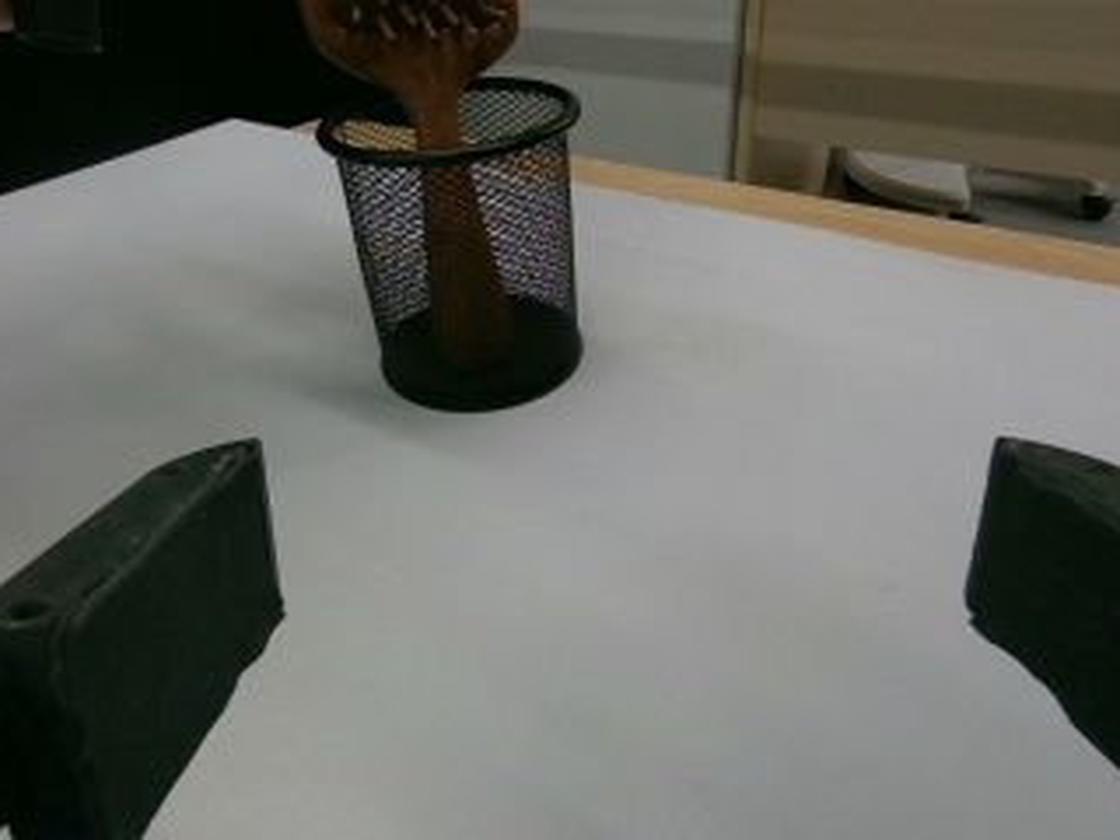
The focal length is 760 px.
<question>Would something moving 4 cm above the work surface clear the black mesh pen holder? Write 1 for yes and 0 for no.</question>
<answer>0</answer>
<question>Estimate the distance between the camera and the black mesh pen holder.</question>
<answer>approx. 25.7 cm</answer>
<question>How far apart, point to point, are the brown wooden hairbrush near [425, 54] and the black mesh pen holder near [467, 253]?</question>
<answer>approx. 7.3 cm</answer>
